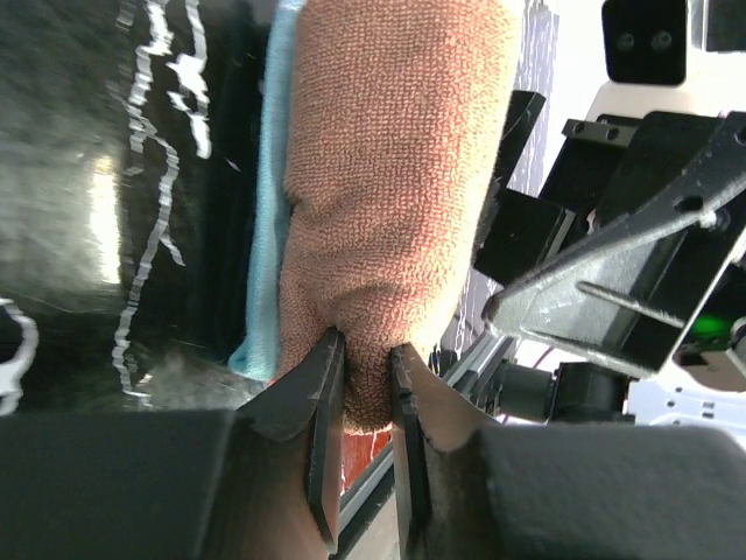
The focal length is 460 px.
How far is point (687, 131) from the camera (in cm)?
18.3
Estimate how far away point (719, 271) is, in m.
0.158
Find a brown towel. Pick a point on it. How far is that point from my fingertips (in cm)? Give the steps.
Where the fingertips would meet: pixel (368, 343), depth ≈ 14.9 cm
Brown towel: pixel (402, 86), depth ≈ 11.1 cm
Forward = object depth - fingertip depth = 11.1 - 14.9 = -3.8 cm
Right of the fingertips ≈ 0.9 cm
Down from the fingertips ≈ -6.8 cm
Distance = sqrt(forward^2 + right^2 + down^2) = sqrt((-3.8)^2 + 0.9^2 + (-6.8)^2) = 7.8 cm
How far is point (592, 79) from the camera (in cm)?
68.8
